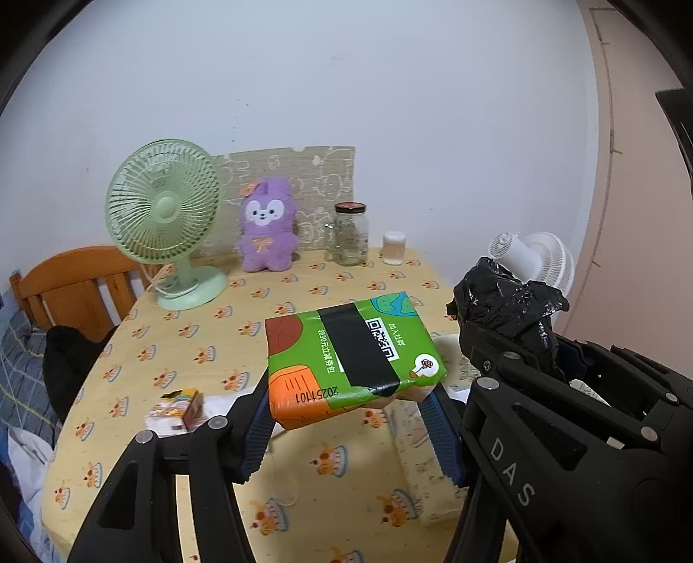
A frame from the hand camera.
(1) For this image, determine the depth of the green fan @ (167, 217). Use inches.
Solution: 13.2 in
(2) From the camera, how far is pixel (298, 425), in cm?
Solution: 9.1 cm
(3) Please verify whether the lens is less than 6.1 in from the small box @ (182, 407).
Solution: No
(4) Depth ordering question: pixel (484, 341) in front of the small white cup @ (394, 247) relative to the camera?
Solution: Yes
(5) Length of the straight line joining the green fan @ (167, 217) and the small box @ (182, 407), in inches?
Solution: 11.4 in
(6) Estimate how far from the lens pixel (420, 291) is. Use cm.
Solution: 52.8 cm
